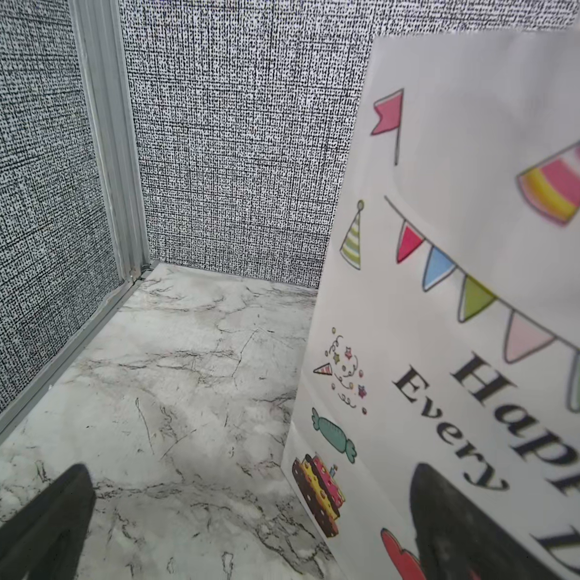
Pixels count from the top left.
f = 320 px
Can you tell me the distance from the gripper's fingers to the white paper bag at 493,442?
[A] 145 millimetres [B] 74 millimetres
[B] 74 millimetres

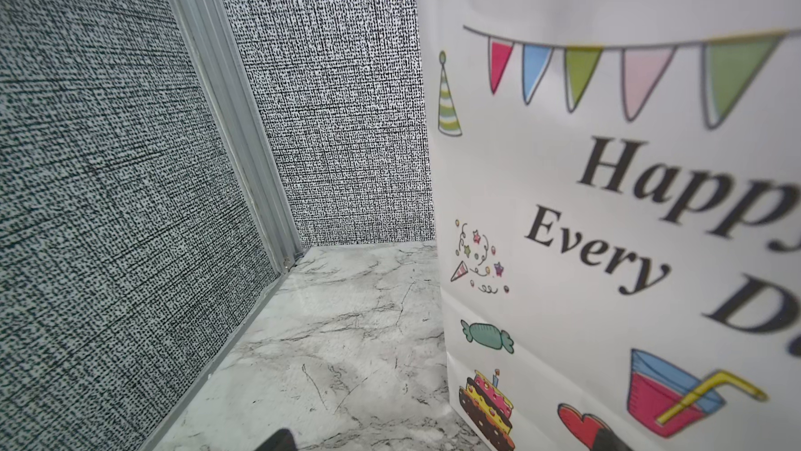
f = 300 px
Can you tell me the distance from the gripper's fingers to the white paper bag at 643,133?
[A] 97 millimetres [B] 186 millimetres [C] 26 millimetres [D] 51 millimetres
[A] 97 millimetres

